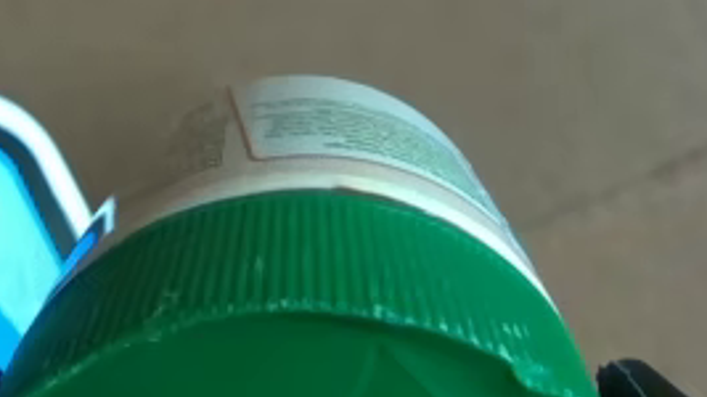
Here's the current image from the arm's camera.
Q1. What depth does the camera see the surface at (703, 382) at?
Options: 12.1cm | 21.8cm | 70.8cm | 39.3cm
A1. 21.8cm

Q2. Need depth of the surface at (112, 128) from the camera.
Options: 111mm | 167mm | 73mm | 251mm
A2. 251mm

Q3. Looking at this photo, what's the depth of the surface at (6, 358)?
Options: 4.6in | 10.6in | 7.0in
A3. 7.0in

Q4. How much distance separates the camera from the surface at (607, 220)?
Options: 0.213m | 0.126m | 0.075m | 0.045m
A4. 0.213m

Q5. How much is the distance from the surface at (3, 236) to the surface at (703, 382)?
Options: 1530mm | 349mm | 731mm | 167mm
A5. 167mm

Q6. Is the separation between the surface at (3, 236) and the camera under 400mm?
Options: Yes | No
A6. Yes

